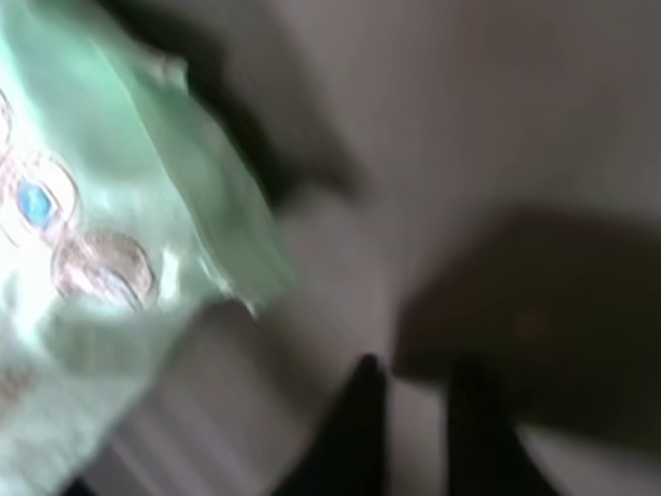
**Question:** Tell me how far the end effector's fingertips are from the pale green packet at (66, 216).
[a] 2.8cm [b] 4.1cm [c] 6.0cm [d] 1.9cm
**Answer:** c

